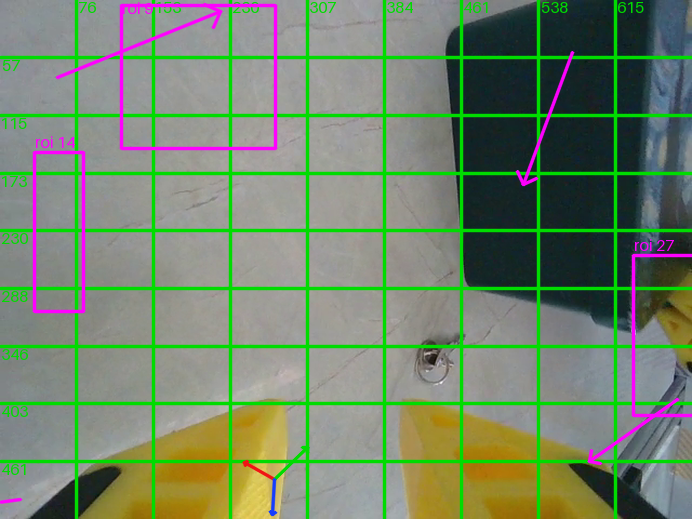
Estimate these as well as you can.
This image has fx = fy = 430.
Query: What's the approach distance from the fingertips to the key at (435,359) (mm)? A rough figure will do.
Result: 97 millimeters
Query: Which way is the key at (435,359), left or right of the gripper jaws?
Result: Right
